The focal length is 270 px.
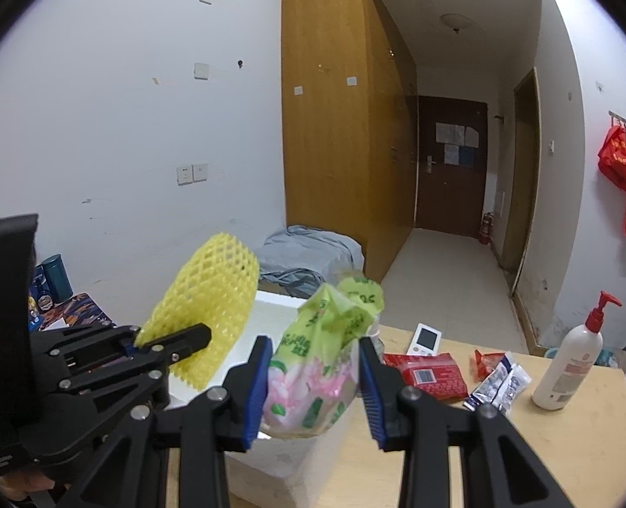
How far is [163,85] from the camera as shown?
2.767 ft

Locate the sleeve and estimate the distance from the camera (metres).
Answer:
(209, 310), 0.174 metres

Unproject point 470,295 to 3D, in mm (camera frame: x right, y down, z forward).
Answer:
(1363, 333, 1985)

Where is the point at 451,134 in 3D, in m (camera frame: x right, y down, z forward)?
(1.972, -1.754, 3.167)

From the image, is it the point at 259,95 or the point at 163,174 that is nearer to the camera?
the point at 163,174

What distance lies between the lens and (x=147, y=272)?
38.24 inches

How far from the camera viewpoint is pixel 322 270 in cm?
133.7

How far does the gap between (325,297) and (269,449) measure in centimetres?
9.6

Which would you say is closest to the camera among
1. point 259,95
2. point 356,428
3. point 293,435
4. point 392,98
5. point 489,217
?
point 293,435

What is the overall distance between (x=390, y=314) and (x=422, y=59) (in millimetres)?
3474

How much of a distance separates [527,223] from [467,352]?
2630mm

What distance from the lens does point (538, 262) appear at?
4.626 feet

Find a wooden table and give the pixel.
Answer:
(551, 448)

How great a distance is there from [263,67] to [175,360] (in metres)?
1.740

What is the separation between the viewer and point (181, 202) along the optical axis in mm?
1088

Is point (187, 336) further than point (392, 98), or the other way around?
point (392, 98)

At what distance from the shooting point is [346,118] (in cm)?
143.1

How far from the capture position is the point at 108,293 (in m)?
0.803

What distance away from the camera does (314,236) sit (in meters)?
1.689
